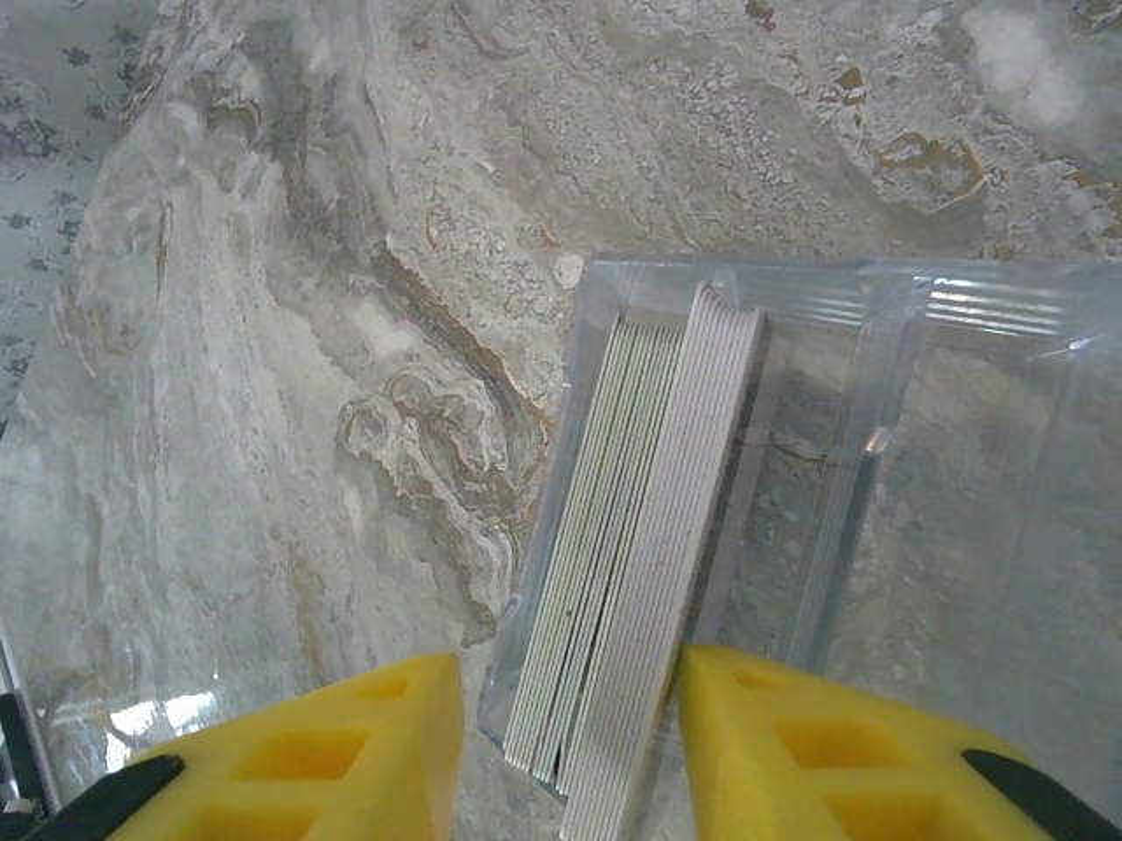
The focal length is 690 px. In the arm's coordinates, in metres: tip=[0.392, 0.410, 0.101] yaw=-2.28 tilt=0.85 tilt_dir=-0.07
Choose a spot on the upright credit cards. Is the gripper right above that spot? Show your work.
Upright credit cards: at (640, 526)
Going straight down, the gripper lands at: (605, 671)
Error right in the picture ≈ 0.007 m
Error up in the picture ≈ 0.021 m
Picture right, in the arm's axes = (cos(yaw), sin(yaw)) = (cos(-2.28), sin(-2.28)) = (-0.651, -0.759)
Picture up, in the arm's axes = (-sin(yaw), cos(yaw)) = (0.759, -0.651)
Move = error right · picture right + error up · picture up = 0.007 · (-0.651, -0.759) + 0.021 · (0.759, -0.651) = (0.011, -0.019) m
New position = tip + move = (0.392, 0.410) + (0.011, -0.019) = (0.403, 0.391) m
Distance to move = √(0.011² + (-0.019)²) = 0.022 m
Lined up (within 0.02 m)? 0.022 ≥ 0.02, so no
